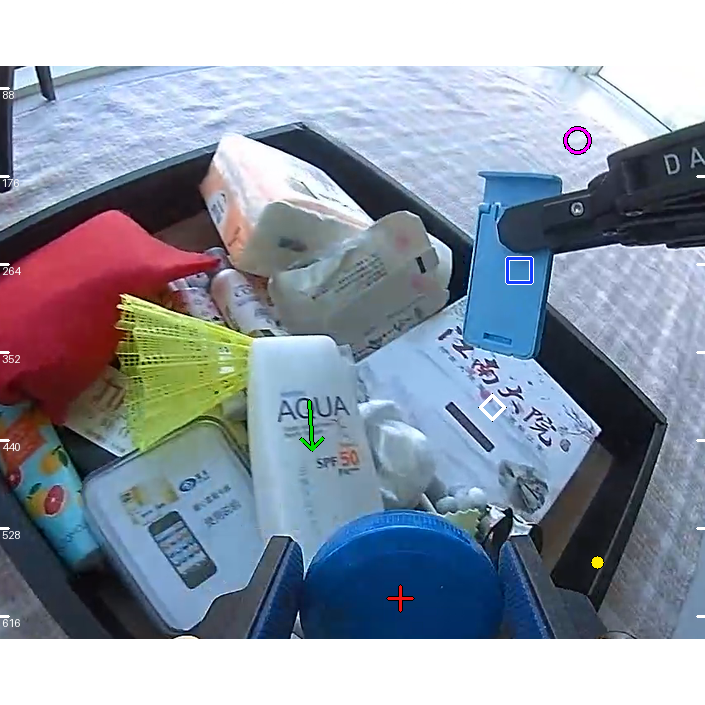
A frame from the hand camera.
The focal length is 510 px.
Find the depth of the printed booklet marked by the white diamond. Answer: About 26.0 cm
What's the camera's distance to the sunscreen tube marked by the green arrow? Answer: About 18.2 cm
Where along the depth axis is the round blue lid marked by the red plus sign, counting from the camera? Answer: About 10.2 cm
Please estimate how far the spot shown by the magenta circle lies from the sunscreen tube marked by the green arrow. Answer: About 79.7 cm
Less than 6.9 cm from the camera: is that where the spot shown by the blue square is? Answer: No
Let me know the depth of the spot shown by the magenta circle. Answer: About 75.3 cm
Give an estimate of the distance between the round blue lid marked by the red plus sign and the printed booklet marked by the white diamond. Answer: About 17.2 cm
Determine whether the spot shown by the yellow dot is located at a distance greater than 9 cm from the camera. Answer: Yes
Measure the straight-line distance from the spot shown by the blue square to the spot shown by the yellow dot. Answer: About 16.6 cm
